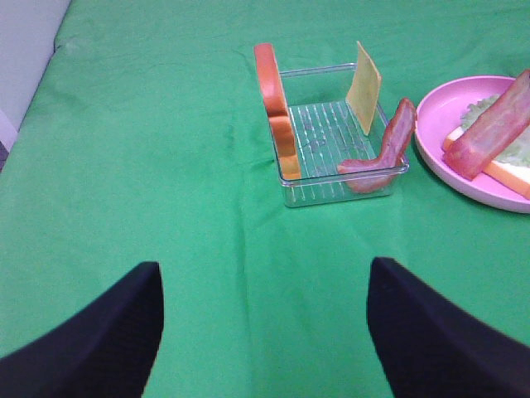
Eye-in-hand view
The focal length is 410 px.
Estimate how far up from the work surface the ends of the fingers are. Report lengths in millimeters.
245 mm
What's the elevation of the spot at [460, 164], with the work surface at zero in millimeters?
18 mm
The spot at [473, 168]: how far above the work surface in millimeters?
19 mm
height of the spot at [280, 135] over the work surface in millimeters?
78 mm
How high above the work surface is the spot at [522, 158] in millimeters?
28 mm
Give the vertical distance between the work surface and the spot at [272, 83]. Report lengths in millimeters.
120 mm
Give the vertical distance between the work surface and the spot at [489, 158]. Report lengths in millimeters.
28 mm
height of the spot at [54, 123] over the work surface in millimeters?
0 mm
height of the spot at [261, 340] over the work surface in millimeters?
0 mm
